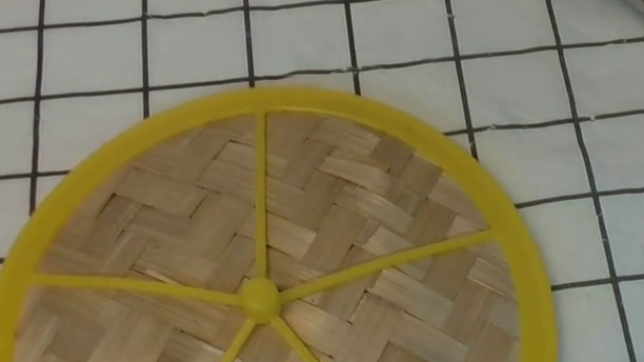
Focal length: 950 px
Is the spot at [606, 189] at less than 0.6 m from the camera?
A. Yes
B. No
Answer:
A
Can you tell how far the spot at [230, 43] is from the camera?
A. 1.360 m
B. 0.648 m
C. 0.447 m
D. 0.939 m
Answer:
C
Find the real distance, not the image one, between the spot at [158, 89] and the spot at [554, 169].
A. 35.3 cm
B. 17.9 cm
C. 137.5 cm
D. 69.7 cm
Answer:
B
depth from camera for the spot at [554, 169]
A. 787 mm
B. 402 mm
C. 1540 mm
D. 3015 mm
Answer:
B
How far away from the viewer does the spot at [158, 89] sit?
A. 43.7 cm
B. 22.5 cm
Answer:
A
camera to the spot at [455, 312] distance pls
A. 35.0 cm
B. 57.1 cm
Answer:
A
